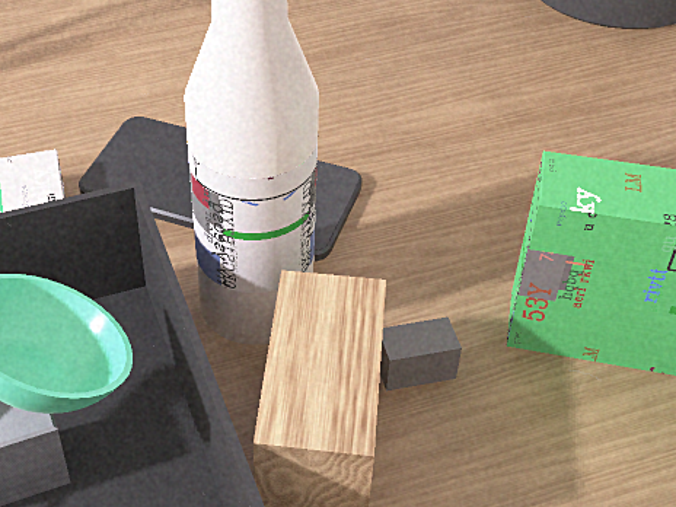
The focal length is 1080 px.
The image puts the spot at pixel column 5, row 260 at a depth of 0.526 m.
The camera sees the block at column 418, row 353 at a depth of 0.527 m.
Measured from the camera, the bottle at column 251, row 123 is 0.454 m away.
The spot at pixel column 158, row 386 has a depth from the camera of 0.532 m.
